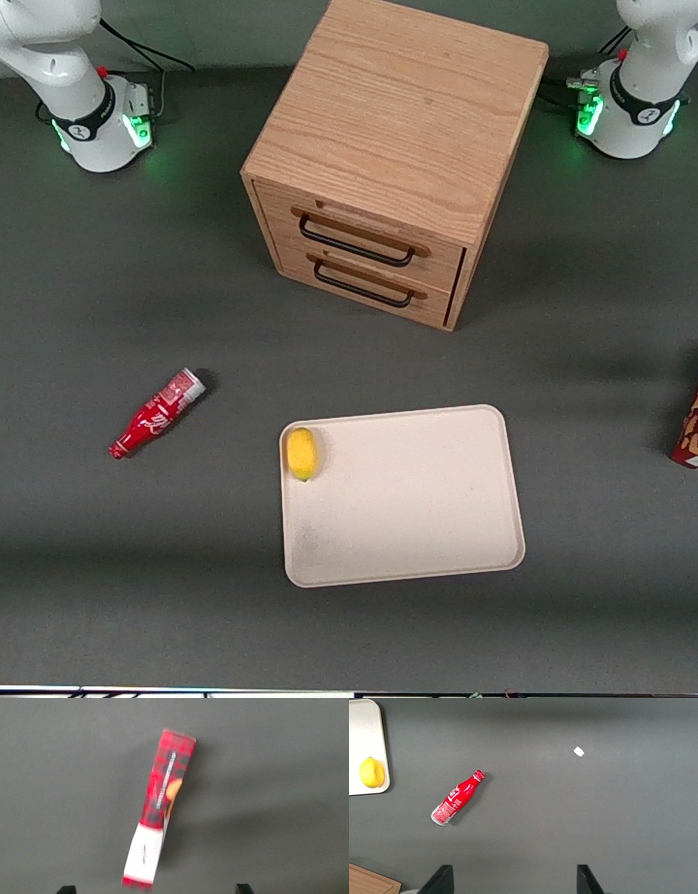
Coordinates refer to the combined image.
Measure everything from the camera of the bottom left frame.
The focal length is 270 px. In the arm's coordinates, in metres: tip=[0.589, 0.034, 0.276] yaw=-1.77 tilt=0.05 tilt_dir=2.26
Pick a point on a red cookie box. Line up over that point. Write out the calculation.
Red cookie box: pixel (162, 807)
Where the gripper would land: (168, 809)
Error right in the picture ≈ -0.008 m
Error up in the picture ≈ 0.005 m
Picture right, in the arm's axes = (cos(yaw), sin(yaw)) = (cos(-1.77), sin(-1.77)) = (-0.198, -0.980)
Picture up, in the arm's axes = (-sin(yaw), cos(yaw)) = (0.980, -0.198)
Move = error right · picture right + error up · picture up = -0.008 · (-0.198, -0.980) + 0.005 · (0.980, -0.198) = (0.006, 0.007) m
Goal = tip + move = (0.589, 0.034) + (0.006, 0.007) = (0.595, 0.041) m
Length of the move = √(0.006² + 0.007²) = 0.009 m
Already lined up (within 0.02 m)? 0.009 < 0.02, so yes
